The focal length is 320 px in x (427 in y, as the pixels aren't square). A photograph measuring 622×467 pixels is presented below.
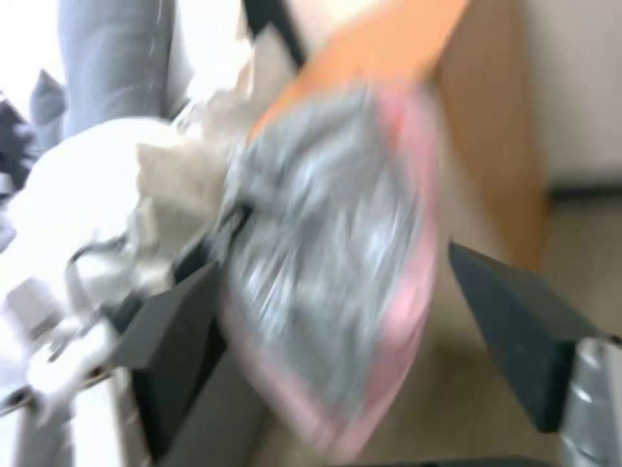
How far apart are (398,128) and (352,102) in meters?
0.05

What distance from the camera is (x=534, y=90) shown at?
23.21 inches

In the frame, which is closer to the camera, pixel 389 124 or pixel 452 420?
pixel 389 124

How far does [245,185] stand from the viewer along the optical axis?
1.102ft

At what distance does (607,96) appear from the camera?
21.06 inches

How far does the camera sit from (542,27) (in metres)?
0.53

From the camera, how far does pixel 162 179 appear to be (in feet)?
1.51

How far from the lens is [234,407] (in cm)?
69.8

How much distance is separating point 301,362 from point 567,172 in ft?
2.22

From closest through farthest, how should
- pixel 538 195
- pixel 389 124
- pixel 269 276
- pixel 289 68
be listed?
pixel 389 124, pixel 269 276, pixel 538 195, pixel 289 68

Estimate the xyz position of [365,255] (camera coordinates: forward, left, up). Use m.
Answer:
(0.226, -0.039, -0.011)

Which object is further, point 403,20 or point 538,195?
point 538,195

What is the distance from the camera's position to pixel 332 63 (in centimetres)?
59.1

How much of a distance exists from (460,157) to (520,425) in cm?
34.3

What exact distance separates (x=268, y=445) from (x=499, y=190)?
2.001 feet

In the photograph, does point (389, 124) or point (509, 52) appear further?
point (509, 52)

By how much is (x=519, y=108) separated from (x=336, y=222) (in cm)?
49.9

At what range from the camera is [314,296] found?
25.4 centimetres

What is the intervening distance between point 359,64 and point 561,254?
19.86 inches

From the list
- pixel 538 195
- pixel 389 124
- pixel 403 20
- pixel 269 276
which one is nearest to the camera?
pixel 389 124

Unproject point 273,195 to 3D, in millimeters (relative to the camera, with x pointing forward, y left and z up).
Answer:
(316, 38, 29)

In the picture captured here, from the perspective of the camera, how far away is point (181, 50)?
0.72 meters

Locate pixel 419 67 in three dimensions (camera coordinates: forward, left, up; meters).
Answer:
(0.360, -0.125, 0.144)
